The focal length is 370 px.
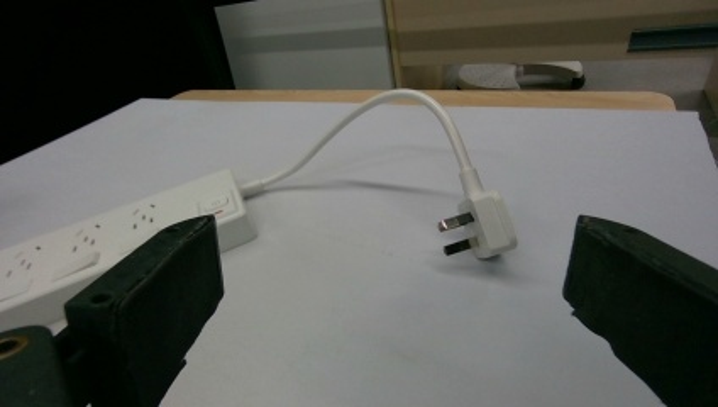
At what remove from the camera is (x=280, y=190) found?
1.109 ft

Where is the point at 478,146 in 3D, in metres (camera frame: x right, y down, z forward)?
(0.110, -0.052, 0.337)

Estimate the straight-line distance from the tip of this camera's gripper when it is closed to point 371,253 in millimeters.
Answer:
141

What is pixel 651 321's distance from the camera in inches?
2.72

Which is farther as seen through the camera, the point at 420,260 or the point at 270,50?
the point at 270,50

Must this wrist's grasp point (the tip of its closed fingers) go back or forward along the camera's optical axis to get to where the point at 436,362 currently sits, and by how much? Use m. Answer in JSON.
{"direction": "forward", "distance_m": 0.069}

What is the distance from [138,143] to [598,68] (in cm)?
192.0

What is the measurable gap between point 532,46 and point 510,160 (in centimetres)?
120.8

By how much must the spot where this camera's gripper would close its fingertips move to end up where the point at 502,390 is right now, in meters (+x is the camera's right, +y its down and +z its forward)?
(0.056, 0.078, 0.052)

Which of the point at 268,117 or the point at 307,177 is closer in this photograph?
the point at 307,177

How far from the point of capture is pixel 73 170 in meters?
0.47

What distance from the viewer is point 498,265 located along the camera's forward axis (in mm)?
222

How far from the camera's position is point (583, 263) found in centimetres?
8.5

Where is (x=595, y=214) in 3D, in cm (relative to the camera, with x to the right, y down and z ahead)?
(15.7, 0.8, 24.2)

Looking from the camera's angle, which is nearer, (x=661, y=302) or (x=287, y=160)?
(x=661, y=302)

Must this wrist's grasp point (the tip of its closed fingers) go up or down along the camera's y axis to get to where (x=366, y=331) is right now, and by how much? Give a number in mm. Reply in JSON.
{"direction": "down", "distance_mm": 64}

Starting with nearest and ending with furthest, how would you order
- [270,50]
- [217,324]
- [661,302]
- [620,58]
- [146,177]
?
[661,302], [217,324], [146,177], [620,58], [270,50]

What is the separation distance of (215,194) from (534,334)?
0.813 feet

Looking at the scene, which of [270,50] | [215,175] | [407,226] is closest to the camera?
[407,226]

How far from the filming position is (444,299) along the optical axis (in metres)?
0.21

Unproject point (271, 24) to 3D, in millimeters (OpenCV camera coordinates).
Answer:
(-382, -788, 1619)

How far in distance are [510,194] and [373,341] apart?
0.505 ft

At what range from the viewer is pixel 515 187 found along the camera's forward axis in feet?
0.92

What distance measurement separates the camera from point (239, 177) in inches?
14.69

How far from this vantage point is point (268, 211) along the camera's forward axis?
0.31 m

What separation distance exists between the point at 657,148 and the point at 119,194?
0.50m

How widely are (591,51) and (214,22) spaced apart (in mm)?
1378
